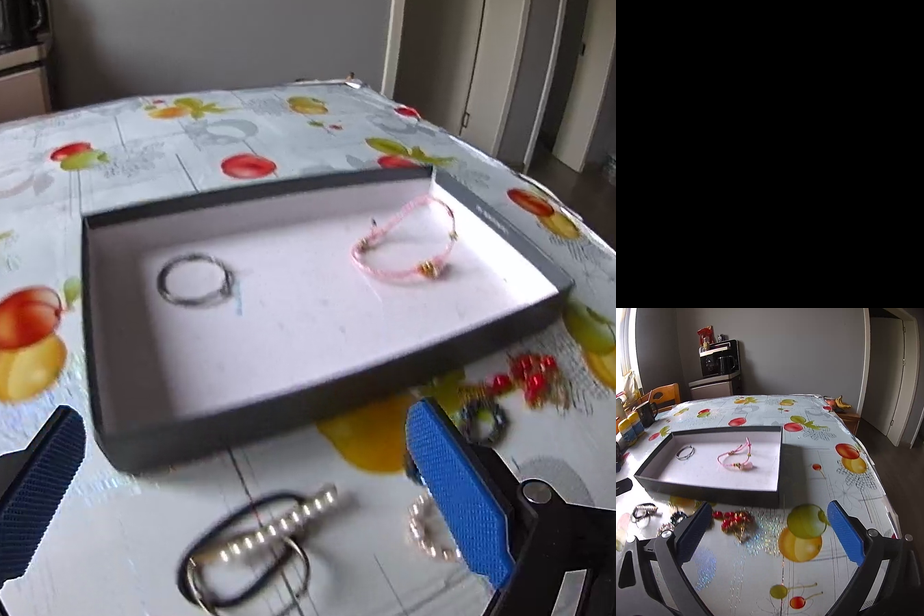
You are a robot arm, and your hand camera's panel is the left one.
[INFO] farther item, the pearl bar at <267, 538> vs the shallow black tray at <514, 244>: the shallow black tray
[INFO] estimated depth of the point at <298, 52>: 138.0 cm
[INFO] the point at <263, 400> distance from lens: 16.6 cm
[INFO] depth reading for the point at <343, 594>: 14.7 cm
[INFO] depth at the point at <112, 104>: 52.8 cm
